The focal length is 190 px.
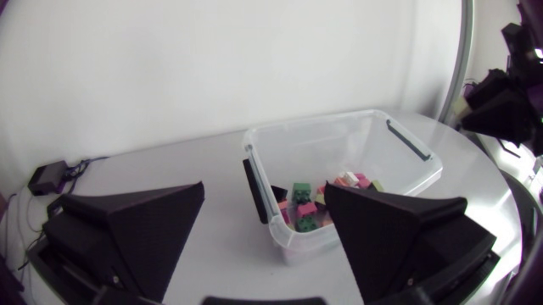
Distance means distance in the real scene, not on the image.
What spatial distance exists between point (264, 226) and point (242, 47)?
441 millimetres

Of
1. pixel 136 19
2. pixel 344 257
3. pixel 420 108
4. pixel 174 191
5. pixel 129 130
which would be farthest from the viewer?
pixel 420 108

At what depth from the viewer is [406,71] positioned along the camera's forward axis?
70.1 centimetres

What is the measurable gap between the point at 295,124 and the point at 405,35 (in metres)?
0.78

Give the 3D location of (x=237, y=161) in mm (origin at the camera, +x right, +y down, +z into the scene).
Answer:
(-67, 61, 496)

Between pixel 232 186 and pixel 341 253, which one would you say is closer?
pixel 341 253

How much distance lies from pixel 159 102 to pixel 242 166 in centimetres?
30.0

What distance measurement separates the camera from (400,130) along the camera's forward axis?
297 millimetres

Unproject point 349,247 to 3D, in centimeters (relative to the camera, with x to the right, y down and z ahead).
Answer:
(4.4, 5.6, 7.9)

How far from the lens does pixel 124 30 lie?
1.118ft

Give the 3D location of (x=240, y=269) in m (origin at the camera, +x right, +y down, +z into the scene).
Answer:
(-0.039, 0.221, 0.267)

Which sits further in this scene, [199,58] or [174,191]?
[199,58]

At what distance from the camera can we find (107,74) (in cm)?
38.4

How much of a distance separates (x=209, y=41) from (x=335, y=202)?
48.3 centimetres

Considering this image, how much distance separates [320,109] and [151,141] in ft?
1.94

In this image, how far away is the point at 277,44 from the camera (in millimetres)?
499

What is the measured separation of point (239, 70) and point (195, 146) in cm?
25.7

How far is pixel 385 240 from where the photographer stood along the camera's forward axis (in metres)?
0.06

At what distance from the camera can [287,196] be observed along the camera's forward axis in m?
0.36

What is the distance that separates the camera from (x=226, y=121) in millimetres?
592

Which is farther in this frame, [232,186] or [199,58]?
[199,58]

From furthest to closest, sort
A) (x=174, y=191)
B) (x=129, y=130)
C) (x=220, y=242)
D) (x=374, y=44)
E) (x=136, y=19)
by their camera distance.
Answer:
(x=374, y=44) > (x=129, y=130) > (x=136, y=19) > (x=220, y=242) > (x=174, y=191)

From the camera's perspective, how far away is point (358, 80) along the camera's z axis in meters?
0.65
